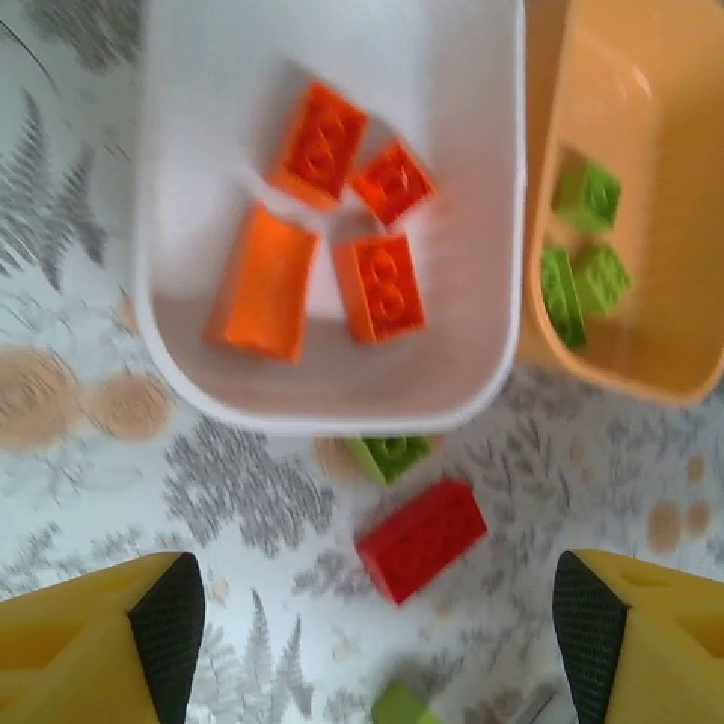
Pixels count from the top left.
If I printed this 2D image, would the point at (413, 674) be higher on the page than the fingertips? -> no
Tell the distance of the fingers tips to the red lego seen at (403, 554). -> roughly 20.2 cm
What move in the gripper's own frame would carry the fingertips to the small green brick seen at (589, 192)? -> right: 12.9 cm, up: 1.1 cm and forward: 28.9 cm
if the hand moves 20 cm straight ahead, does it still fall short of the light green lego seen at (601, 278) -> yes
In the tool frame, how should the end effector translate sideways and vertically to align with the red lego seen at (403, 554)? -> right: 1.5 cm and down: 13.7 cm
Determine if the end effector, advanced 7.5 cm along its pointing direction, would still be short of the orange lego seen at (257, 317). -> yes
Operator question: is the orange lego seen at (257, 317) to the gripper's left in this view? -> yes
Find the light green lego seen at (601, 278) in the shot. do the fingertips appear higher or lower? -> lower
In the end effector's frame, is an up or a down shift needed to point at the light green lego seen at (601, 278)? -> down
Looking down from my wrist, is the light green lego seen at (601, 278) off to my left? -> no
